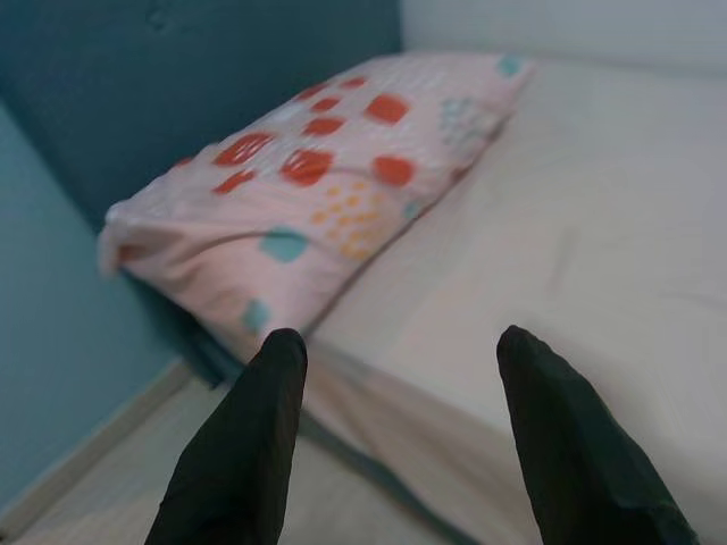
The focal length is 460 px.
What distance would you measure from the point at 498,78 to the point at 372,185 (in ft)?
1.044

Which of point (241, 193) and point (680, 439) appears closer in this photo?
point (680, 439)

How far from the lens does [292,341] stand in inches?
3.91

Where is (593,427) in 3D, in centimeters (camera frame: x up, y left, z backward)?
(-2.5, -3.6, -7.2)

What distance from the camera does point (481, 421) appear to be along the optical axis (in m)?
0.444

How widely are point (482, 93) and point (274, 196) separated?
37.3cm

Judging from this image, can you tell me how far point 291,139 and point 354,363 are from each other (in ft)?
1.038

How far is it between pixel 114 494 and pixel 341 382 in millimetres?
687

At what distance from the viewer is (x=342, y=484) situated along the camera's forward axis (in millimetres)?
891

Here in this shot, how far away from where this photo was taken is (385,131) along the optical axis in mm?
631

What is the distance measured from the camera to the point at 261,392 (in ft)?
0.263

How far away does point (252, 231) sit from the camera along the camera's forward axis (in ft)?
1.729

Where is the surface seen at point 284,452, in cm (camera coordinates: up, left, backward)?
(-3.2, 1.4, -8.2)

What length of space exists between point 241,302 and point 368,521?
552 mm

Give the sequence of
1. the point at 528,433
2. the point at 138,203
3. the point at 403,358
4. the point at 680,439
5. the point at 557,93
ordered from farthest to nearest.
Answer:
the point at 557,93
the point at 138,203
the point at 403,358
the point at 680,439
the point at 528,433

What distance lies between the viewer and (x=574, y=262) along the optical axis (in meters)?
0.553

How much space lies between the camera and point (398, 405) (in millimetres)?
515

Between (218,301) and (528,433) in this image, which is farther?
(218,301)

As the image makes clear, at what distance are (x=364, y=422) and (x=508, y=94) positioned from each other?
0.555m

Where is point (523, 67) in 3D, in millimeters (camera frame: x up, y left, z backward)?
(331, -262, -760)

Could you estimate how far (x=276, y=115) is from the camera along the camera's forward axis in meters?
0.713

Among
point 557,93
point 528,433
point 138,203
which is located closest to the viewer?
point 528,433

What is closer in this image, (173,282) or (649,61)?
(173,282)
